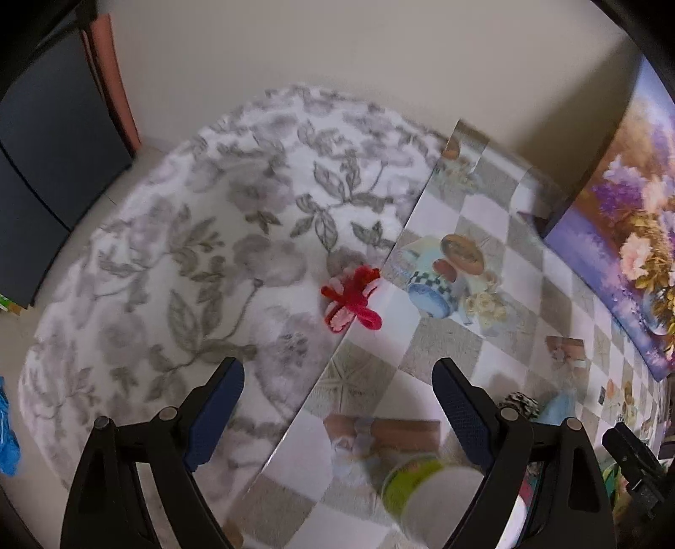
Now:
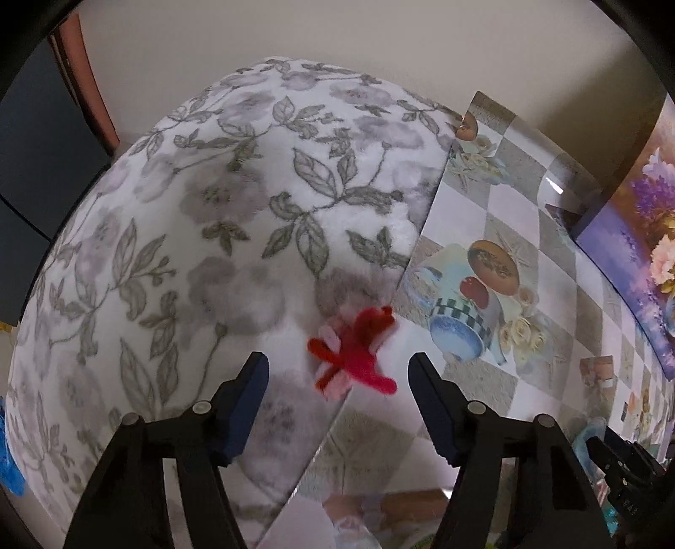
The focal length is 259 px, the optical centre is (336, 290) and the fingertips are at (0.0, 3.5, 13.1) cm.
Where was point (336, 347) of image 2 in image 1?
[341, 291]
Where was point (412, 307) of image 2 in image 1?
[395, 276]
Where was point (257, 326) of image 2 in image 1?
[285, 281]
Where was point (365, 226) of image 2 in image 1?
[365, 220]
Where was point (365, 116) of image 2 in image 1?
[369, 140]
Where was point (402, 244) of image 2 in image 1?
[390, 233]
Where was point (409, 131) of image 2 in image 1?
[402, 153]
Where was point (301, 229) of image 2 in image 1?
[318, 219]
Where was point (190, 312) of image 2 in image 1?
[234, 271]
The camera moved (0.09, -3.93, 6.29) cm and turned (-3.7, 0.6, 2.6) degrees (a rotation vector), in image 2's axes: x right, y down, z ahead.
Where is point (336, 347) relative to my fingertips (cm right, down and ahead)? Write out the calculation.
In image 1: (341, 291)
Lens distortion: small
With the camera's turn undone = (341, 291) rotated by (3.7, -0.6, -2.6) degrees = (338, 274)
Parallax in y = 274 - 347 = -73 px
Pixels from centre = 274 - 290 = -16 px
Depth = (focal length * move down - pixels from centre * move ahead) / parallax = (259 * (-3.93) - (-16) * 6.29) / (-73) = (-1017.87 - (-100.64)) / (-73) = -917.23 / (-73) = 12.6 cm
Right of the camera = (x - centre x) * depth / focal length = (336 - 336) * 12.6 / 259 = 0.0 cm
Down from the camera = (y - centre y) * depth / focal length = (347 - 290) * 12.6 / 259 = 2.8 cm
Offset = (right, down, depth) - fingertips = (0.0, 2.8, 12.6) - (0.0, 3.5, 13.1) = (0.0, -0.7, -0.5) cm
Between the fingers? yes
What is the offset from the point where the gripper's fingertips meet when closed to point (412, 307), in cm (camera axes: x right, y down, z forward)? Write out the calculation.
In image 1: (395, 276)
Lens distortion: small
With the camera's turn undone = (395, 276) rotated by (3.7, -0.6, -2.6) degrees = (391, 257)
Parallax in y = 257 - 307 = -50 px
Pixels from centre = 257 - 290 = -33 px
Depth = (focal length * move down - pixels from centre * move ahead) / parallax = (259 * (-3.93) - (-33) * 6.29) / (-50) = (-1017.87 - (-207.57)) / (-50) = -810.3 / (-50) = 16.2 cm
Right of the camera ≈ 4.9 cm
Down from the camera ≈ 1.1 cm
Offset = (right, down, depth) - fingertips = (4.9, 1.1, 16.2) - (0.0, 3.5, 13.1) = (4.9, -2.4, 3.1) cm
Between the fingers? no
